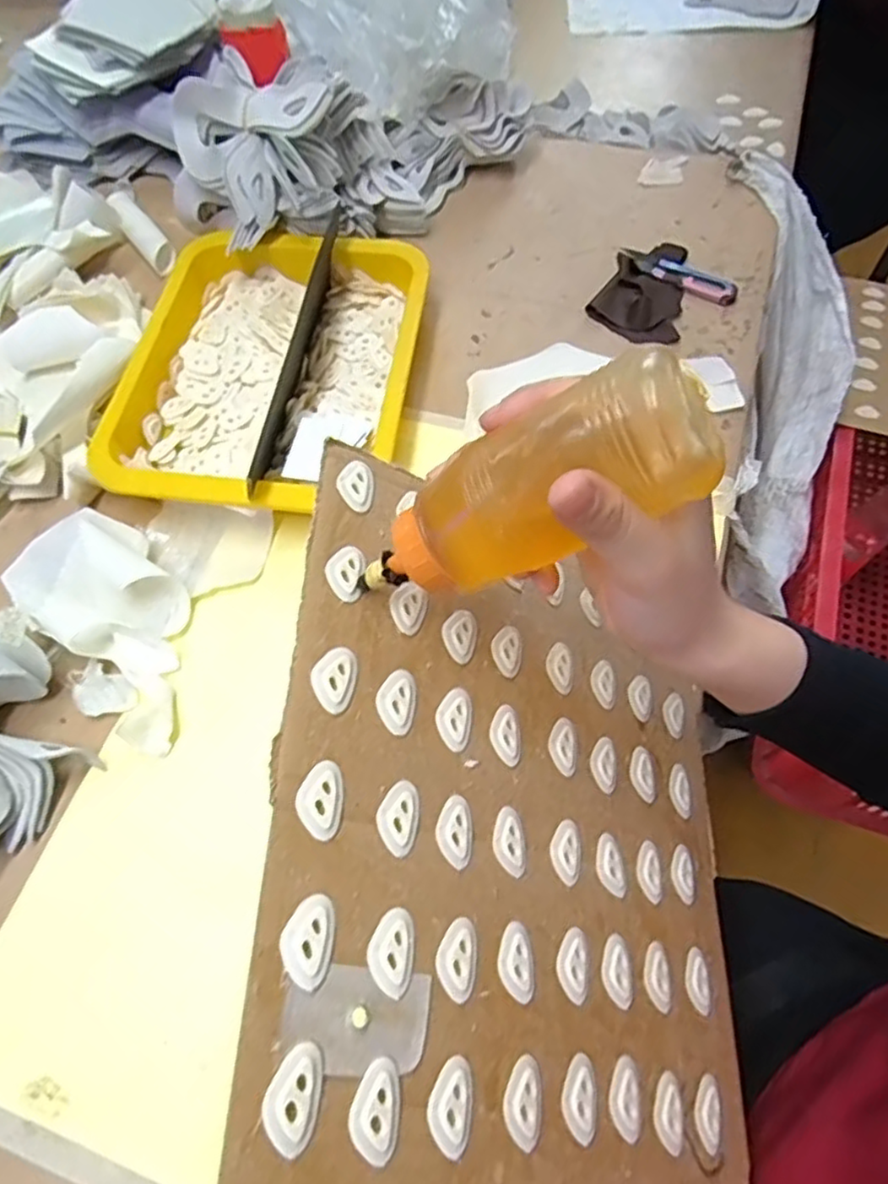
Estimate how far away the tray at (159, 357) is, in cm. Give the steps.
Endpoints: (102, 412), (403, 412)
Actual size: about 21.9 cm
Size in the image = 403 - 102 = 301 px
Focal length: about 680 px
Distance = focal length * actual size / size in the image = 680 * 21.9 / 301 = 49.5 cm
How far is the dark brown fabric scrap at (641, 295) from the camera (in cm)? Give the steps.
Endpoints: (584, 307), (681, 307)
Actual size: about 7.8 cm
Size in the image = 681 - 584 = 97 px
Distance = focal length * actual size / size in the image = 680 * 7.8 / 97 = 54.7 cm
